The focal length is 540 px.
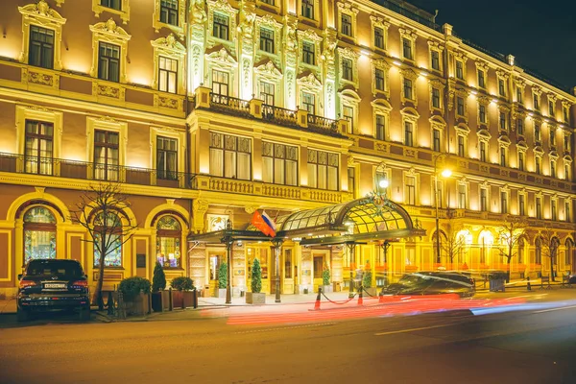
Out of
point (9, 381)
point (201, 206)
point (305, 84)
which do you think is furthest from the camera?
point (305, 84)

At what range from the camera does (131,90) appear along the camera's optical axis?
28.6 meters

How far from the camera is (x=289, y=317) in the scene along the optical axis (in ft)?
66.6

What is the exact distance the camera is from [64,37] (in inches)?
1062

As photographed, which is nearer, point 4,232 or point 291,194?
point 4,232

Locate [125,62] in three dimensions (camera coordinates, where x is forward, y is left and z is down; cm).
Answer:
(2866, 861, -683)

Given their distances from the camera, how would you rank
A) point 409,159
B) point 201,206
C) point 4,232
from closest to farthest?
point 4,232 < point 201,206 < point 409,159

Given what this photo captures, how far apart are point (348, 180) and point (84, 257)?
1900cm

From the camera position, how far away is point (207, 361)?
430 inches

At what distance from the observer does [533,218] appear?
53.7 m

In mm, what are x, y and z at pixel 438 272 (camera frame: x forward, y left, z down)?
(25984, -7204, 3844)

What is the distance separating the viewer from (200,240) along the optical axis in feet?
92.9

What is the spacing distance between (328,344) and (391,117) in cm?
3053

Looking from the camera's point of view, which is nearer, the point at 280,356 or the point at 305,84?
the point at 280,356

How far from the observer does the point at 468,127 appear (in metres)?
47.6

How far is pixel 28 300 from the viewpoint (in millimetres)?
17891

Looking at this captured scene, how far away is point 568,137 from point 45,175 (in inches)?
2242

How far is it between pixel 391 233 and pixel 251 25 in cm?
1563

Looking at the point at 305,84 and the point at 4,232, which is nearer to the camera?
the point at 4,232

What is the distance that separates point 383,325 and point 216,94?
17648 millimetres

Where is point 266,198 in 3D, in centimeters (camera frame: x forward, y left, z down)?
(3122, 124, 36)

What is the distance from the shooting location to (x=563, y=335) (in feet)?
48.2

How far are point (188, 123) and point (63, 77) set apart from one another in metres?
6.75
